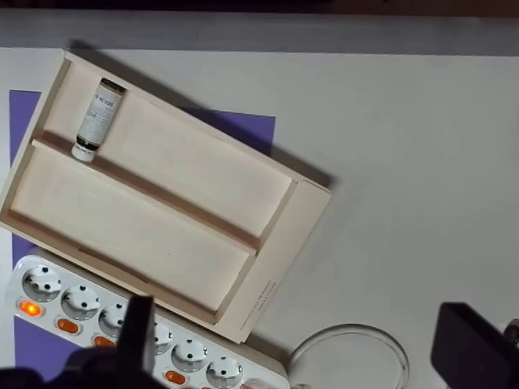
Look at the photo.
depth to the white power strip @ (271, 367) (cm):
55.7
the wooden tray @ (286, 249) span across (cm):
18.3
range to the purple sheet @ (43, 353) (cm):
58.9
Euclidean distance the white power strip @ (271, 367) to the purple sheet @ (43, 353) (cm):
25.6
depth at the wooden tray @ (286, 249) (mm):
529
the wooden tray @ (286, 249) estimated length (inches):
11.2
